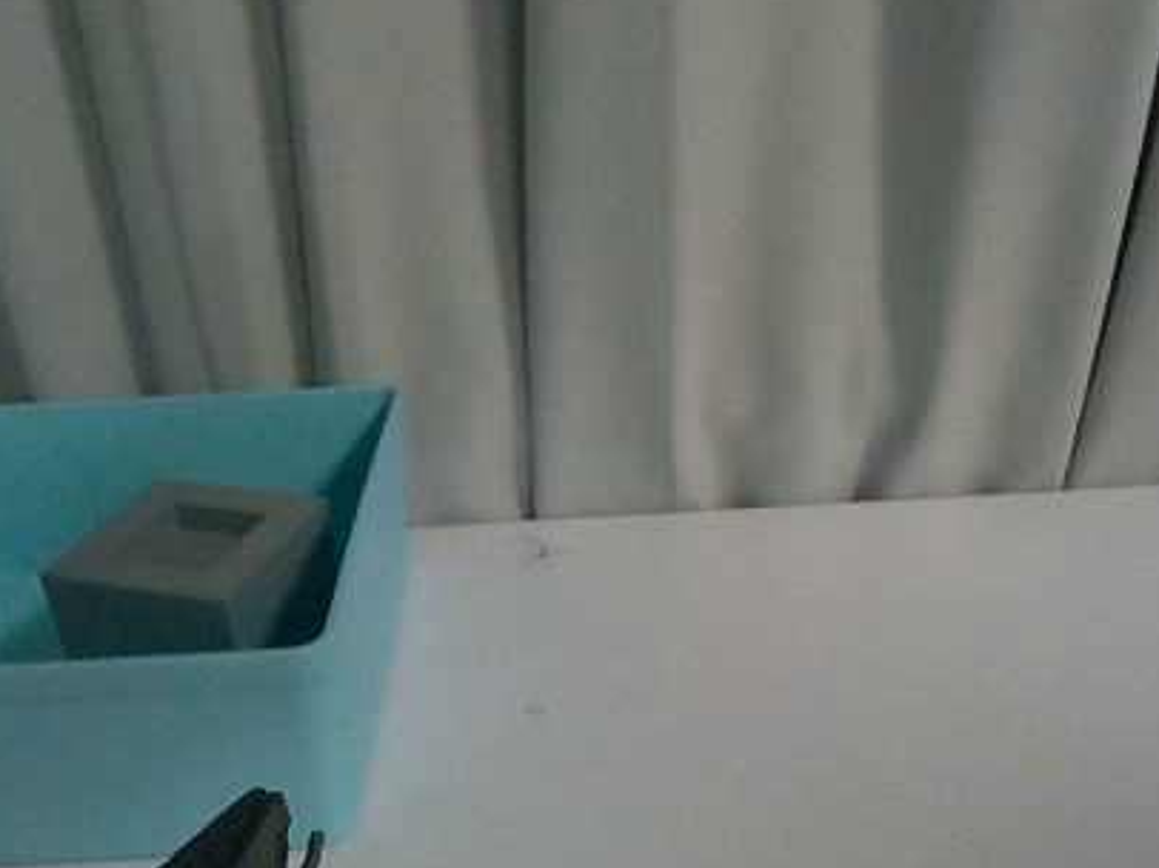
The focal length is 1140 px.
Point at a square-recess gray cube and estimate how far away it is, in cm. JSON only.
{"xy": [198, 566], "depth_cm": 49.7}
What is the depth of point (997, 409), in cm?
66.9
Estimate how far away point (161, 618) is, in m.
0.478
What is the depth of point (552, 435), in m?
0.656
